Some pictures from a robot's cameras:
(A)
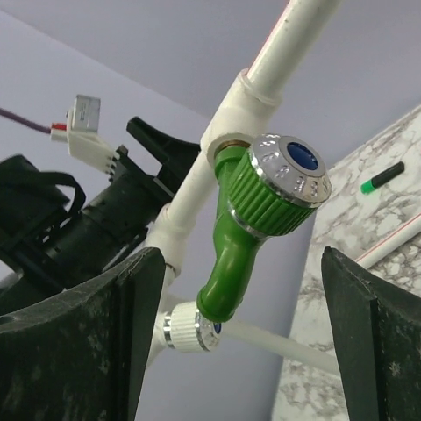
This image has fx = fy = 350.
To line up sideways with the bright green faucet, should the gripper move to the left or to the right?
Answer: right
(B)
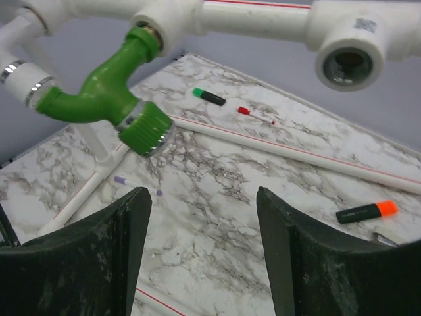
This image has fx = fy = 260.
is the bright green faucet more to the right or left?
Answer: left
